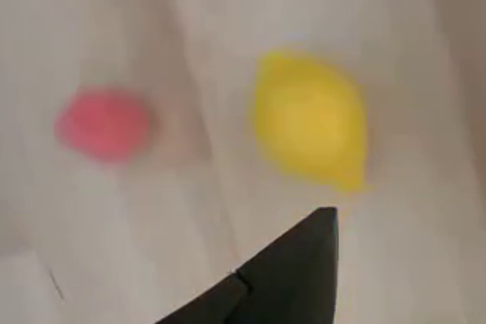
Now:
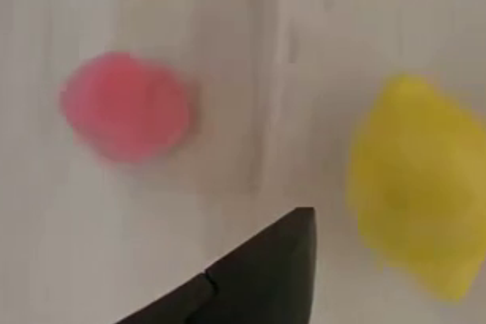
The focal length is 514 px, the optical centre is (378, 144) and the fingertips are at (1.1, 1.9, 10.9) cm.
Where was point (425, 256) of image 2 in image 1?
[317, 171]
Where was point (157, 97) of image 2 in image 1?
[122, 110]
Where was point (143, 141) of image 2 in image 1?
[122, 144]
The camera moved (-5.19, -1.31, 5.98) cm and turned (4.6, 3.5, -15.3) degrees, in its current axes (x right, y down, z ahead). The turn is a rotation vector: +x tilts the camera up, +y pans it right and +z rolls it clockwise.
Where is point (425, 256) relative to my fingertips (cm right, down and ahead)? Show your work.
Same point in image 1: (317, 171)
Lens distortion: small
With the camera's turn undone = (317, 171) rotated by (-4.6, -3.5, 15.3) degrees = (274, 191)
Parallax in x = 274 − 425 = -151 px
Pixels from centre = 274 − 378 = -104 px
Depth = (focal length × move right − pixels from centre × move ahead) ÷ parallax = (514 × (-5.19) − (-104) × 5.98) ÷ (-151) = (-2667.66 − (-621.92)) ÷ (-151) = -2045.74 ÷ (-151) = 13.5 cm
Right of the camera = (x − centre x) × depth ÷ focal length = (425 − 378) × 13.5 ÷ 514 = 1.2 cm
Down from the camera = (y − centre y) × depth ÷ focal length = (256 − 144) × 13.5 ÷ 514 = 2.9 cm
Offset = (right, down, depth) − fingertips = (1.2, 2.9, 13.5) − (1.1, 1.9, 10.9) = (0.1, 1.0, 2.6) cm
Is that point where the fingertips would close? no
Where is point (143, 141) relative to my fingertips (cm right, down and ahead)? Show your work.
Same point in image 1: (122, 144)
Lens distortion: small
With the camera's turn undone = (122, 144) rotated by (-4.6, -3.5, 15.3) degrees = (86, 112)
Parallax in x = 86 − 143 = -57 px
Pixels from centre = 86 − 378 = -292 px
Depth = (focal length × move right − pixels from centre × move ahead) ÷ parallax = (514 × (-5.19) − (-292) × 5.98) ÷ (-57) = (-2667.66 − (-1746.16)) ÷ (-57) = -921.5 ÷ (-57) = 16.2 cm
Right of the camera = (x − centre x) × depth ÷ focal length = (143 − 378) × 16.2 ÷ 514 = -7.4 cm
Down from the camera = (y − centre y) × depth ÷ focal length = (141 − 144) × 16.2 ÷ 514 = -0.1 cm
Offset = (right, down, depth) − fingertips = (-7.4, -0.1, 16.2) − (1.1, 1.9, 10.9) = (-8.5, -2.0, 5.3) cm
Is that point where the fingertips would close? no
